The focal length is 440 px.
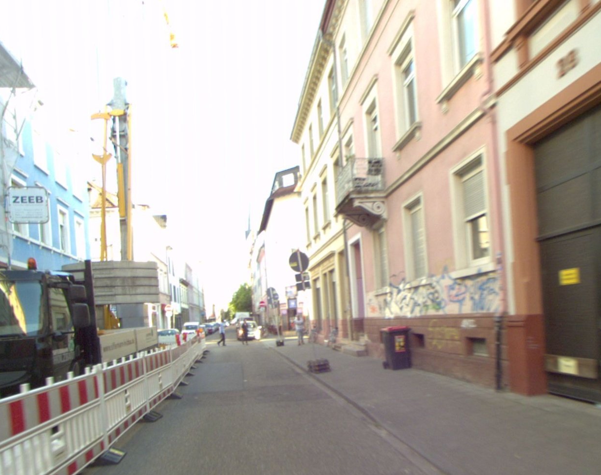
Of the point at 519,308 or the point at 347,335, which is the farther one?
the point at 347,335

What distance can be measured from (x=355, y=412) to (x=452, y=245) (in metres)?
3.79

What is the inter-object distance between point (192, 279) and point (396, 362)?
232ft

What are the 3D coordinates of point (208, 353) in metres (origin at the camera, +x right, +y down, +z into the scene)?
(-4.89, 6.19, 23.07)

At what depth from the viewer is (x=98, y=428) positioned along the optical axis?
473 cm

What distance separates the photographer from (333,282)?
66.2 ft

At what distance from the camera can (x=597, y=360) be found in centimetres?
533

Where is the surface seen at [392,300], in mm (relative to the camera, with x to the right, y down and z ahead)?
(2526, 1743, 12022)

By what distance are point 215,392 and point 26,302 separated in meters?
4.52

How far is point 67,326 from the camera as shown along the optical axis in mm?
6329

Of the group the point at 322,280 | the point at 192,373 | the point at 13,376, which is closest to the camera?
the point at 13,376

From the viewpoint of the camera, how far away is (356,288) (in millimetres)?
16014

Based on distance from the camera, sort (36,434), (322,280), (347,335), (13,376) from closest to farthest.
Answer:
(36,434) < (13,376) < (347,335) < (322,280)

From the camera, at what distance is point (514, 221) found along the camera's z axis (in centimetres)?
669

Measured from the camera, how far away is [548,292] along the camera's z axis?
6318mm

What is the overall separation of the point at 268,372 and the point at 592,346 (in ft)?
32.8

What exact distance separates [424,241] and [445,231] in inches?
36.3

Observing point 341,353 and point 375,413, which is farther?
point 341,353

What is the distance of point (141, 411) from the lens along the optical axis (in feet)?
21.7

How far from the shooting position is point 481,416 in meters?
6.06

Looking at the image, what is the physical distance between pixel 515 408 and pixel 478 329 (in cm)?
161

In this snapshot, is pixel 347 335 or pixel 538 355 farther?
pixel 347 335

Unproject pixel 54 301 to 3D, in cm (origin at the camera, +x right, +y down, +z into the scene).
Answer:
(-412, 110, 742)
